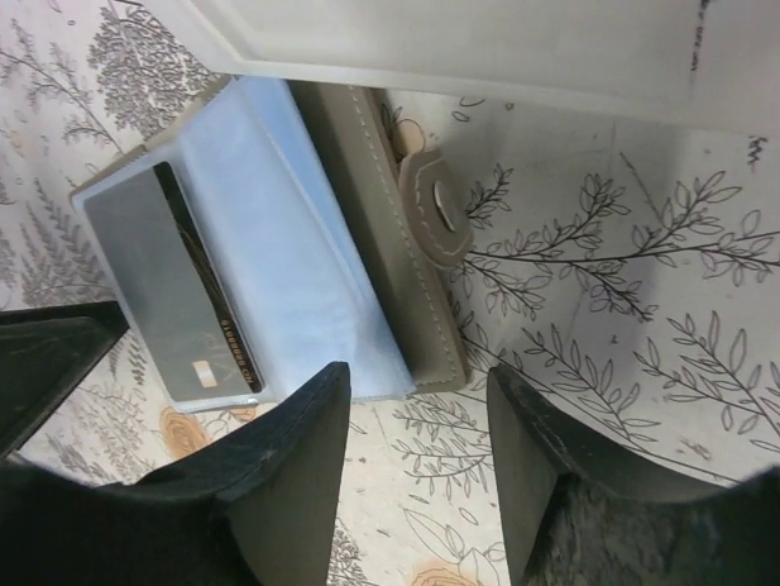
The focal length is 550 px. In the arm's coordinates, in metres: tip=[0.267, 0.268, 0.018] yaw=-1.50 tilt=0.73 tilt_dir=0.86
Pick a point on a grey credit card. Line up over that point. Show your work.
Grey credit card: pixel (138, 214)
Spot straight below the gripper: (432, 366)
Error right in the image ≈ -0.113 m
Error up in the image ≈ 0.033 m
Image right, in the arm's axes = (cos(yaw), sin(yaw)) = (cos(-1.50), sin(-1.50)) = (0.071, -0.997)
Image up, in the arm's axes = (-sin(yaw), cos(yaw)) = (0.997, 0.071)
Move = error right × image right + error up × image up = -0.113 × (0.071, -0.997) + 0.033 × (0.997, 0.071) = (0.025, 0.115) m
Goal = tip + move = (0.267, 0.268) + (0.025, 0.115) = (0.292, 0.383) m
Distance to move = √(0.025² + 0.115²) = 0.118 m
Already lined up (within 0.02 m)? 0.118 ≥ 0.02, so no
